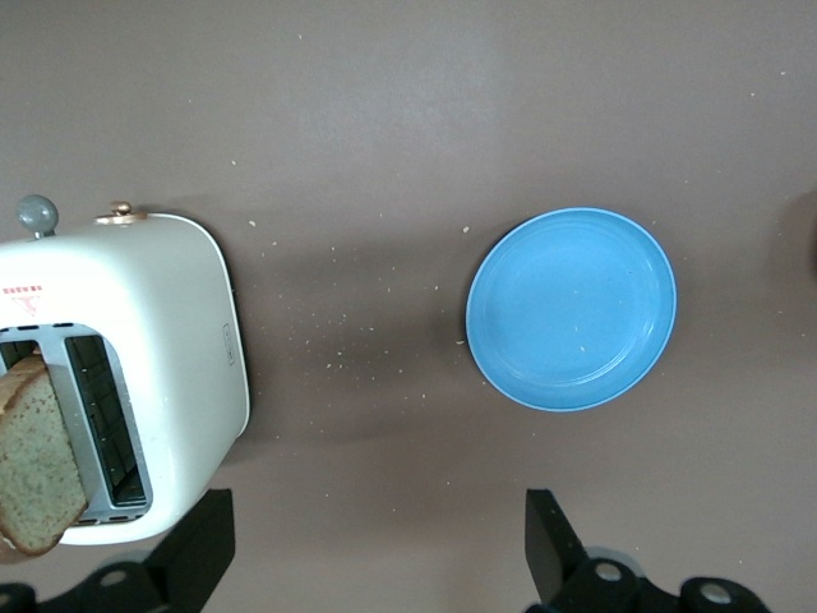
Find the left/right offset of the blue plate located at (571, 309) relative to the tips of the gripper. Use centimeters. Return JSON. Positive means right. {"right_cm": 16.4}
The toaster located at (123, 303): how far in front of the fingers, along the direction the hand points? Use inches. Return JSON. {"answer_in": 6.1}
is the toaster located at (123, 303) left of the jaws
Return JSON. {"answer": true}
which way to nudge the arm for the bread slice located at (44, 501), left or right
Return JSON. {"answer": "left"}
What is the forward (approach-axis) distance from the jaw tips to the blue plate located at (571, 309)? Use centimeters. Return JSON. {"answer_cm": 32.0}
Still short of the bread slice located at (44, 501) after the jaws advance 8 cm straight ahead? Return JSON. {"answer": true}
